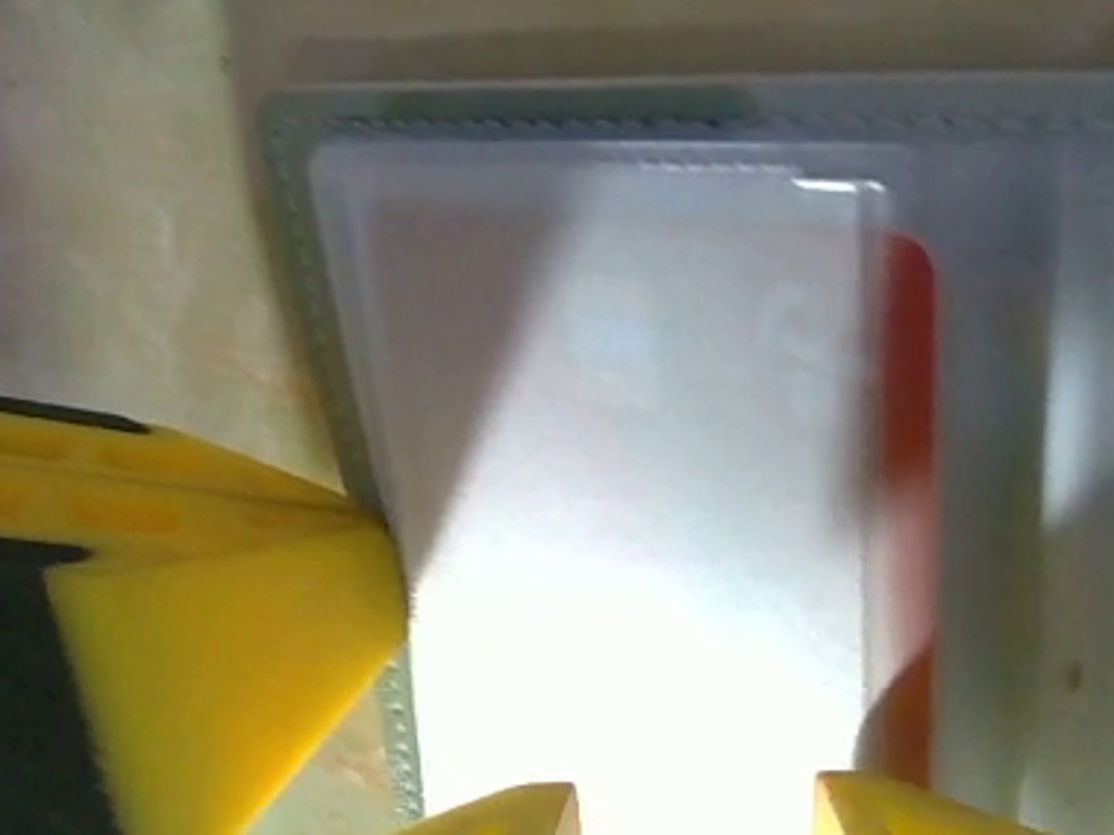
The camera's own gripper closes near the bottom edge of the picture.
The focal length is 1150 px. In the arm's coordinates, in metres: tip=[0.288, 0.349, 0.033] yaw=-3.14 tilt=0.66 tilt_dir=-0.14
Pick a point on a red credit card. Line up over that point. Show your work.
Red credit card: pixel (903, 442)
Going straight down, the gripper lands at: (794, 738)
Error right in the image ≈ 0.010 m
Error up in the image ≈ 0.032 m
Image right, in the arm's axes = (cos(yaw), sin(yaw)) = (cos(-3.14), sin(-3.14)) = (-1.000, -0.002)
Image up, in the arm's axes = (-sin(yaw), cos(yaw)) = (0.002, -1.000)
Move = error right × image right + error up × image up = 0.010 × (-1.000, -0.002) + 0.032 × (0.002, -1.000) = (-0.010, -0.032) m
New position = tip + move = (0.288, 0.349) + (-0.010, -0.032) = (0.278, 0.317) m
Distance to move = √((-0.010)² + (-0.032)²) = 0.034 m
Lined up already (within 0.02 m)? 0.034 ≥ 0.02, so no
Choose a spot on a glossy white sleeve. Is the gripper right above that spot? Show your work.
Glossy white sleeve: pixel (612, 474)
Going straight down, the gripper lands at: (794, 738)
Error right in the image ≈ -0.018 m
Error up in the image ≈ 0.023 m
Image right, in the arm's axes = (cos(yaw), sin(yaw)) = (cos(-3.14), sin(-3.14)) = (-1.000, -0.002)
Image up, in the arm's axes = (-sin(yaw), cos(yaw)) = (0.002, -1.000)
Move = error right × image right + error up × image up = -0.018 × (-1.000, -0.002) + 0.023 × (0.002, -1.000) = (0.018, -0.023) m
New position = tip + move = (0.288, 0.349) + (0.018, -0.023) = (0.306, 0.326) m
Distance to move = √(0.018² + (-0.023)²) = 0.029 m
Lined up (within 0.02 m)? 0.029 ≥ 0.02, so no
